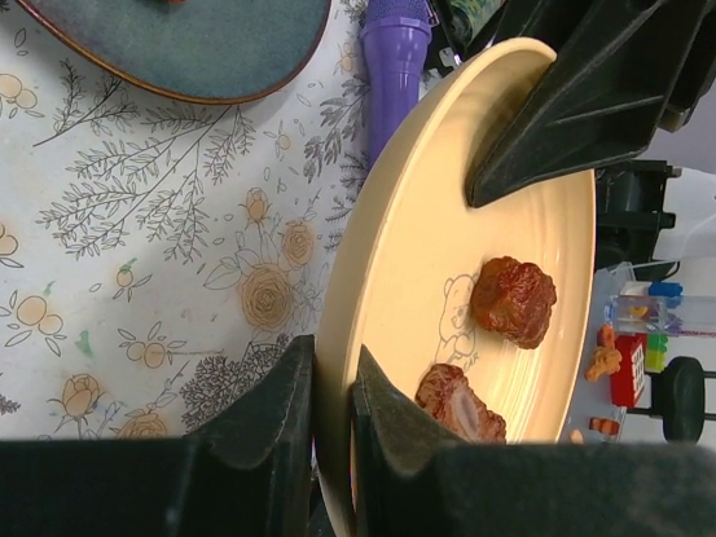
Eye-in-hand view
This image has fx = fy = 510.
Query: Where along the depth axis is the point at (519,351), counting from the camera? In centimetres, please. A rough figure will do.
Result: around 25 cm
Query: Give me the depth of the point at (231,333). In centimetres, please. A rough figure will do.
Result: around 29 cm
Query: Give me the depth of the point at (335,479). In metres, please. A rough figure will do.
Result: around 0.11 m
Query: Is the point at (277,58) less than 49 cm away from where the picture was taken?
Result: yes
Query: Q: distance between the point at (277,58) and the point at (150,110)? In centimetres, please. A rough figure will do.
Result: around 8 cm
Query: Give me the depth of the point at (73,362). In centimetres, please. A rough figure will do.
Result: around 22 cm
